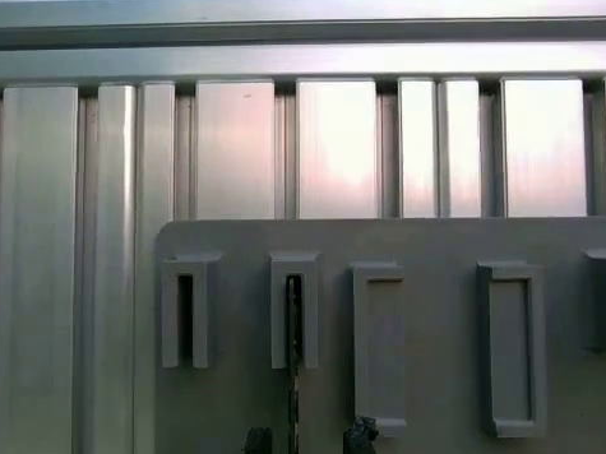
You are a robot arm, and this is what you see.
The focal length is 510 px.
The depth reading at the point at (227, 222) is 0.19 metres.
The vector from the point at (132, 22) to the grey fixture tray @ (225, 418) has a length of 0.16 metres.
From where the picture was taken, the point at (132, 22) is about 0.20 metres away.
